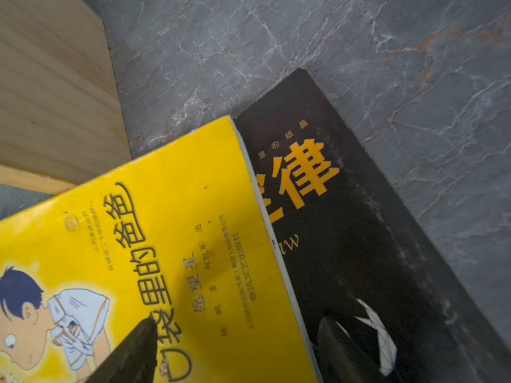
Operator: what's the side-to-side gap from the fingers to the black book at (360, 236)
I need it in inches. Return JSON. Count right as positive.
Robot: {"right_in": 2.1}
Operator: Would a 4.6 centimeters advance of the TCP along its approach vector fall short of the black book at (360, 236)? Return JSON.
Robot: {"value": false}
